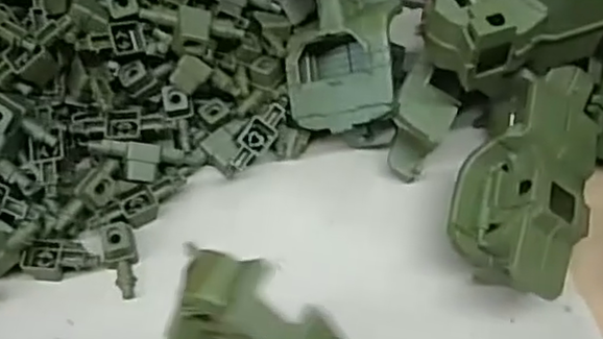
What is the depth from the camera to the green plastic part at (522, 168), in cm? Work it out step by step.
Edges: (563, 66), (500, 285)
True size parallel to the image plane ≈ 14.3 cm
Size in pixels = √((563 − 500)² + (285 − 66)²) = 228 px
Focal length ≈ 670 px
Depth = focal length × true size ÷ size in pixels = 670 × 14.3 ÷ 228 = 42.0 cm
